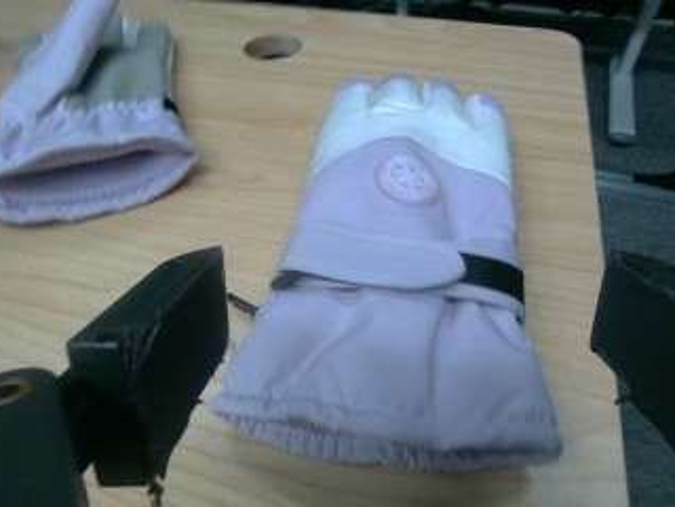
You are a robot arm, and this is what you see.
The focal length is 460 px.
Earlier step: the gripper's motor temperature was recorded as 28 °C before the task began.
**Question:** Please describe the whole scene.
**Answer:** Two padded gloves in pale purple lie on a light wooden tabletop, one near the centre and the other partly visible at the upper left. The central glove has a white section over the fingers, a round emblem and a strap across the wrist. Dark gripper jaws appear at the left and right edges, and a dark floor is visible beyond the table.

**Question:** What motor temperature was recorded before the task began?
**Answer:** 28 °C.

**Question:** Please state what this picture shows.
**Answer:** The picture shows a pair of pale purple and white padded gloves on a wooden table, viewed from between the dark jaws of a gripper.

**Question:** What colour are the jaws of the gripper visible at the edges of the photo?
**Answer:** The gripper jaws are black.

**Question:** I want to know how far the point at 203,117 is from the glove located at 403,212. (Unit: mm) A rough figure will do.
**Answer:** 194 millimeters.

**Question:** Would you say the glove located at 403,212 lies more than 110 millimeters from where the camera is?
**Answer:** Yes.

